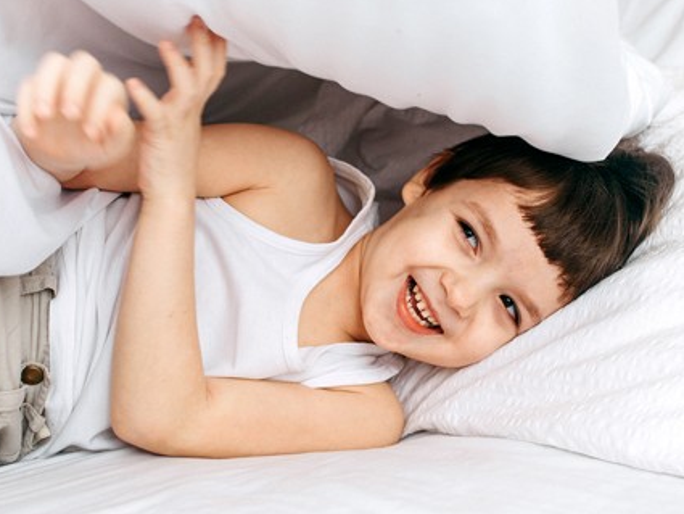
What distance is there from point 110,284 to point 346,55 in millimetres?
339

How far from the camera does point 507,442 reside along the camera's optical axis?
0.99 meters

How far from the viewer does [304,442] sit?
3.33 ft

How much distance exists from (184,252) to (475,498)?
30cm

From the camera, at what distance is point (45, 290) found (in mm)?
990

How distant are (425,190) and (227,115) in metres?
0.26

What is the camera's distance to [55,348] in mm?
990

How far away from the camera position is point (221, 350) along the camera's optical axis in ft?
3.52

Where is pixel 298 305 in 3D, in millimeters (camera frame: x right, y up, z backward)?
(-40, -44, -1087)

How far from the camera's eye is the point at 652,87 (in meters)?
1.09

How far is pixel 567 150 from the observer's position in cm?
92

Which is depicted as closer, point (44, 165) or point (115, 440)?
point (44, 165)

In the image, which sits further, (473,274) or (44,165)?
(473,274)

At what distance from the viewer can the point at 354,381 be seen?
43.1 inches

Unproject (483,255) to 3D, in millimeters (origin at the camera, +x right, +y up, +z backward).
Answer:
(125, 1, -1062)

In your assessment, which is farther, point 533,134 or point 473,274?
point 473,274

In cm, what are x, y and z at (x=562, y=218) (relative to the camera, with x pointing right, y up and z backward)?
(19, 3, -105)

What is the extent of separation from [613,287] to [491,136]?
0.19m

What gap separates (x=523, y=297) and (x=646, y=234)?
5.1 inches

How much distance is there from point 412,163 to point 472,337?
11.7 inches

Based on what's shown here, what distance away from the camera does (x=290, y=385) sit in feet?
3.43
